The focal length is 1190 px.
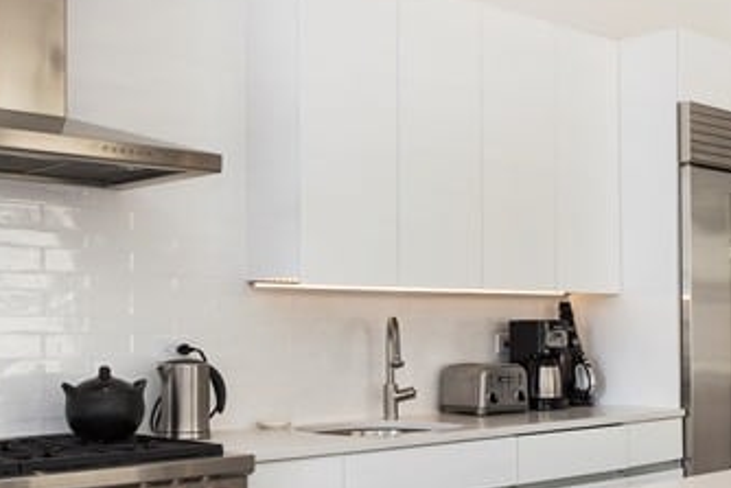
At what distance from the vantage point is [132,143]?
3163 millimetres

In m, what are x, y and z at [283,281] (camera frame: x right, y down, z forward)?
(-0.25, 0.12, 3.78)

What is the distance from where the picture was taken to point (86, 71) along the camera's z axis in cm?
361

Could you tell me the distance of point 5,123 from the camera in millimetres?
3057

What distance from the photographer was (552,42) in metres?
4.55

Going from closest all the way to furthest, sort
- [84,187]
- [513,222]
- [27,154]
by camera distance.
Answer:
1. [27,154]
2. [84,187]
3. [513,222]

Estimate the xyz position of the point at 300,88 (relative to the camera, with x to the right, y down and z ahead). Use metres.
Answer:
(-0.19, -0.47, 3.74)

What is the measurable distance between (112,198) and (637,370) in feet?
7.24

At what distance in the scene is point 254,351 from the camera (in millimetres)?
3904

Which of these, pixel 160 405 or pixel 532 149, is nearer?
pixel 160 405

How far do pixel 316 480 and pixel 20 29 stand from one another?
1.44 metres

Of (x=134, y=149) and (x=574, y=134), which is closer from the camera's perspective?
(x=134, y=149)

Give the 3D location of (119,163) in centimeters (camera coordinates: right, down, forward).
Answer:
(-63, -20, 315)

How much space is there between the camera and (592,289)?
183 inches

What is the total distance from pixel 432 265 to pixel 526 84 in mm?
853

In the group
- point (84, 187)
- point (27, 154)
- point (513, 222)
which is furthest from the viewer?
point (513, 222)

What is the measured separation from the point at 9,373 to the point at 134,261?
1.65ft

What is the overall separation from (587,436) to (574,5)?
199 centimetres

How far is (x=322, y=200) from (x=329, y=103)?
304mm

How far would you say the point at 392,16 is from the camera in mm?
3983

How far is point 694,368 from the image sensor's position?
4.52 meters

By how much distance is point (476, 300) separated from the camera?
4622 mm

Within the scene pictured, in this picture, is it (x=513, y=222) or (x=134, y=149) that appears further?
(x=513, y=222)
